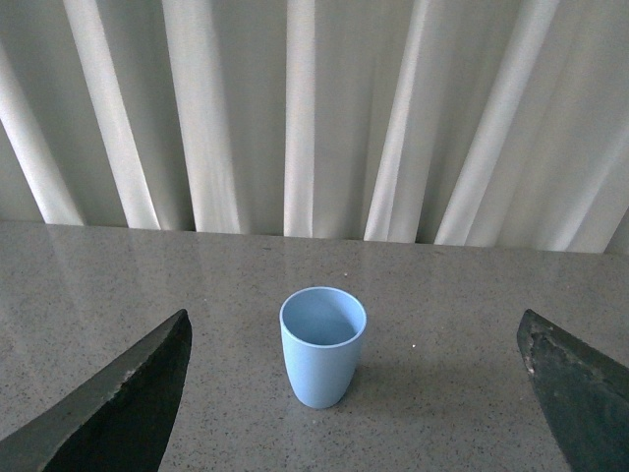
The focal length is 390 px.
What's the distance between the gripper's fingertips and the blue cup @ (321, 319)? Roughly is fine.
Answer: Roughly 31 cm
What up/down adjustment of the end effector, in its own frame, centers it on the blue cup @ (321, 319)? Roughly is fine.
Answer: Down by 20 cm
